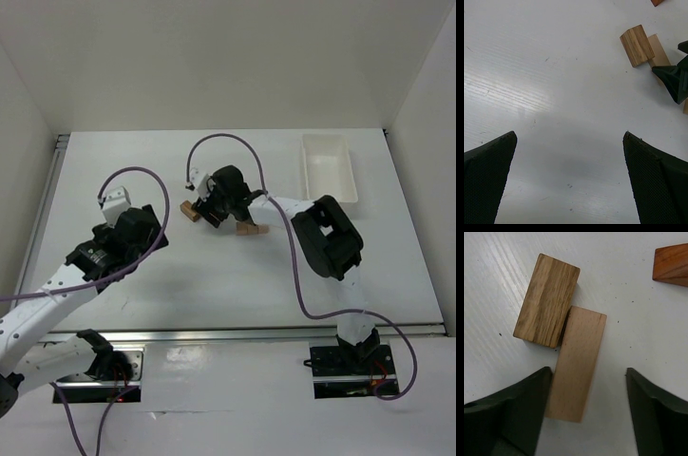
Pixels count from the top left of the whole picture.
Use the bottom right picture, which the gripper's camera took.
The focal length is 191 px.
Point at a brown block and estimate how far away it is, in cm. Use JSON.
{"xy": [546, 300], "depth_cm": 12.9}
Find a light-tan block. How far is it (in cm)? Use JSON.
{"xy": [576, 358], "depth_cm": 14.9}
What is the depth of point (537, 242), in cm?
15.4
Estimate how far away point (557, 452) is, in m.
0.162
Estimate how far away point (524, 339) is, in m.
0.126
